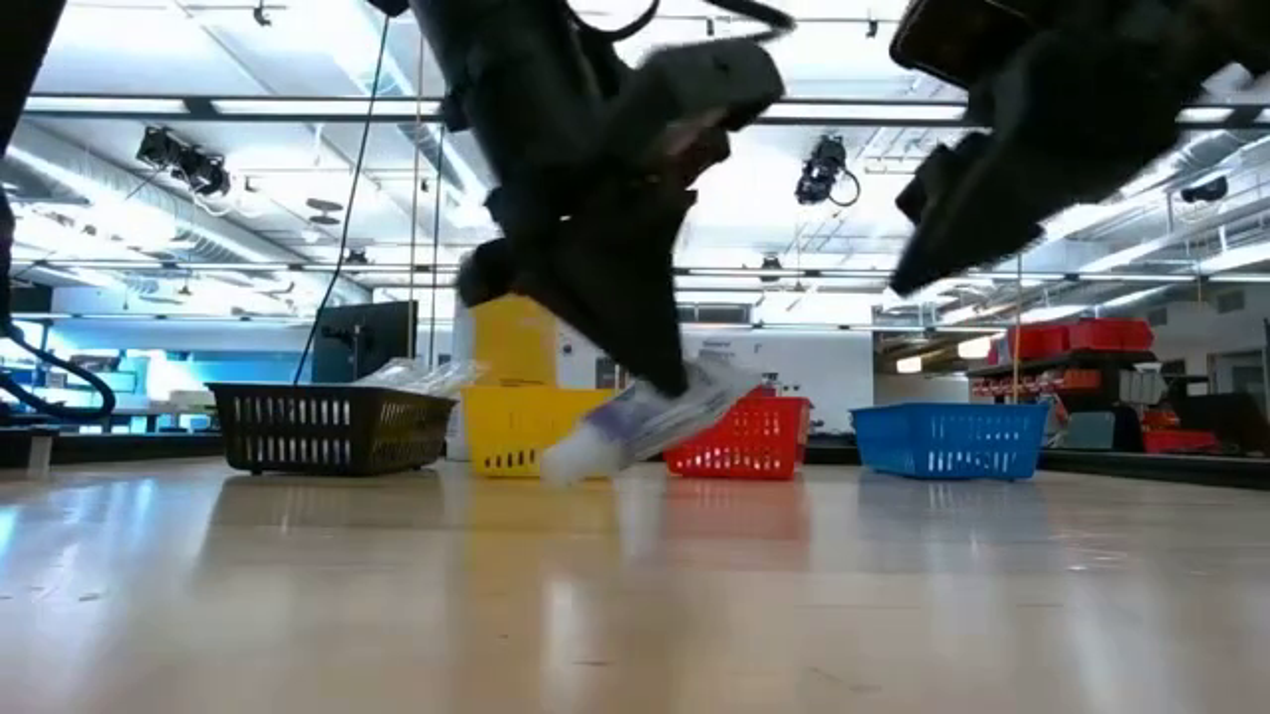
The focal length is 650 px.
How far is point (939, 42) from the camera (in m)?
0.274
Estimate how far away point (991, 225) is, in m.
0.224
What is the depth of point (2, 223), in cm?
38.2
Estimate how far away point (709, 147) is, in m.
0.289
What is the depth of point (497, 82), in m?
0.236
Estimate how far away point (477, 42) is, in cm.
22.9
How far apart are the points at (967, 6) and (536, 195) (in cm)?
18.6
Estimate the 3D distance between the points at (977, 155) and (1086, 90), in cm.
7.3
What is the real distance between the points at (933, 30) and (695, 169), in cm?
11.3
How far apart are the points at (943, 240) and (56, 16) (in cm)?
49.5
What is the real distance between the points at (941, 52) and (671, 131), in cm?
14.6
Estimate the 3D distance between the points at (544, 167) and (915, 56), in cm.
17.6
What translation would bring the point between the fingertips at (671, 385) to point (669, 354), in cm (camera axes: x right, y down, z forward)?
-0.1, -1.3, -0.7
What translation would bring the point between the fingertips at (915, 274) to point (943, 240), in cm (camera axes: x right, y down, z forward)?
0.2, -0.9, -1.9
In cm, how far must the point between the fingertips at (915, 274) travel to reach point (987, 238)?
2.8
